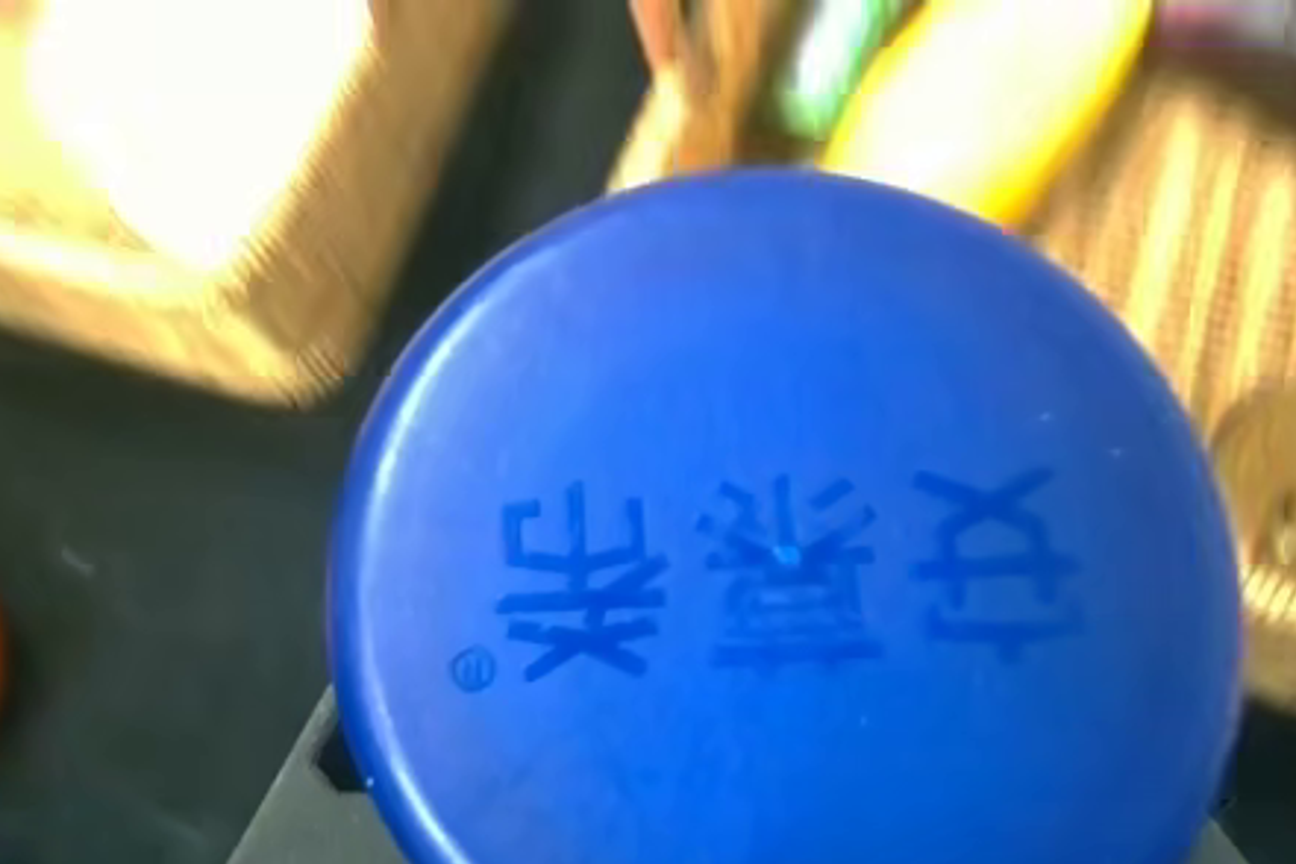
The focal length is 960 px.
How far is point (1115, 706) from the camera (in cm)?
6.2
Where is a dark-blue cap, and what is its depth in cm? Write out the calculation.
Pixel: (786, 600)
Opposite edges: (330, 612), (1235, 612)
Apparent size = 1235 - 330 = 905 px
True size ~ 6.3 cm
Depth = focal length * true size / apparent size = 960 * 6.3 / 905 = 6.7 cm
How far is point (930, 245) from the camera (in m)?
0.073
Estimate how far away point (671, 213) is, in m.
0.073
